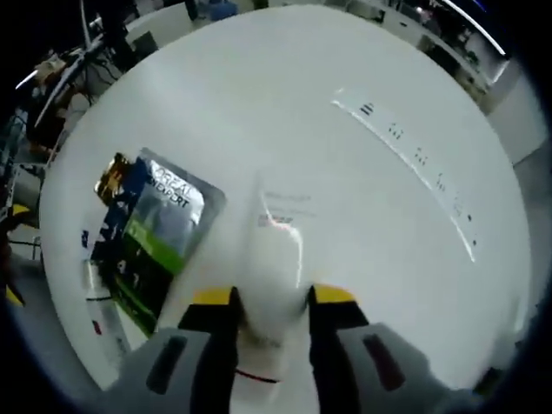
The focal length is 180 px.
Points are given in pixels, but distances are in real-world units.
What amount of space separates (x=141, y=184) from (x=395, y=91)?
0.34 metres

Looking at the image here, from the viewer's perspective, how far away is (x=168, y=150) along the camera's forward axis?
15.5 cm

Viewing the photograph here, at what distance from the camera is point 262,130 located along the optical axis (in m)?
0.16

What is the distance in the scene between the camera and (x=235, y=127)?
0.16 m

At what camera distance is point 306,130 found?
0.520 ft

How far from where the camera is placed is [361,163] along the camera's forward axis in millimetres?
150

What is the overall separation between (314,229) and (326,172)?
4.9cm

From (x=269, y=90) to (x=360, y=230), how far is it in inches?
6.75

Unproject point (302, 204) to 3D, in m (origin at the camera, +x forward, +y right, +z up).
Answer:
(0.140, 0.020, 0.002)

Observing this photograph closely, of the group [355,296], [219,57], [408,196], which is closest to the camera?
[355,296]

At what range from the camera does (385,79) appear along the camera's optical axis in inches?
7.55

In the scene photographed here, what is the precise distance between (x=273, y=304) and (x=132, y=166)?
0.19 m

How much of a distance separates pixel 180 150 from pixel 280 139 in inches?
3.84

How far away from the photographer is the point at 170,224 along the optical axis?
0.13 m

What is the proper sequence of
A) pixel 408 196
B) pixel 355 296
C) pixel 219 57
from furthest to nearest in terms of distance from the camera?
pixel 219 57 → pixel 408 196 → pixel 355 296

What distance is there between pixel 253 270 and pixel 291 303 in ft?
0.12

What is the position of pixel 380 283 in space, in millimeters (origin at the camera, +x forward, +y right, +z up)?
(122, 85, -63)

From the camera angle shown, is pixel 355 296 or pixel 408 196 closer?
pixel 355 296

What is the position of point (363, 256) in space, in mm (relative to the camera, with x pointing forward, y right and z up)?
(129, 69, -39)

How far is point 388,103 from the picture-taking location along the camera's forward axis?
6.89 inches

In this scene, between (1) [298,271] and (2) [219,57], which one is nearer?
(1) [298,271]

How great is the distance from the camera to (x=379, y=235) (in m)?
0.13

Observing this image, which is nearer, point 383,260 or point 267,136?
point 383,260
